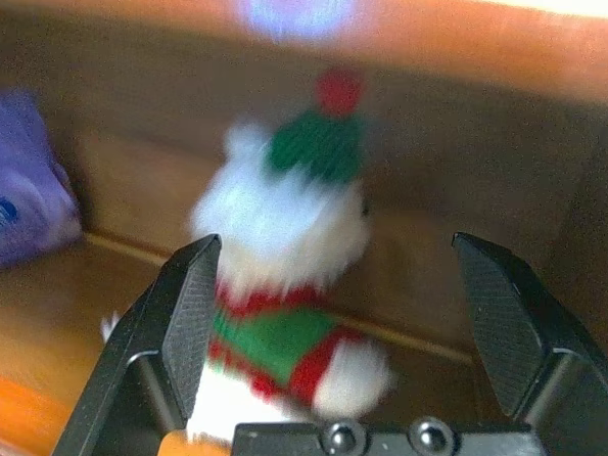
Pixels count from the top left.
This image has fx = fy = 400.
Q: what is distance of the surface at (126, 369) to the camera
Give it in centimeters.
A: Roughly 6.7cm.
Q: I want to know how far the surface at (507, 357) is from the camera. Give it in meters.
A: It's 0.082m away.
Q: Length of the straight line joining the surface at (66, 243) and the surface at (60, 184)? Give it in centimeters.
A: I'd say 4.5cm.
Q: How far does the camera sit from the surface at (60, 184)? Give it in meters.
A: Looks like 0.273m.
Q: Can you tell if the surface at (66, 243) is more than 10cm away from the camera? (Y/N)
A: Y.
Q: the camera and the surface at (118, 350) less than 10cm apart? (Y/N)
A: Y.
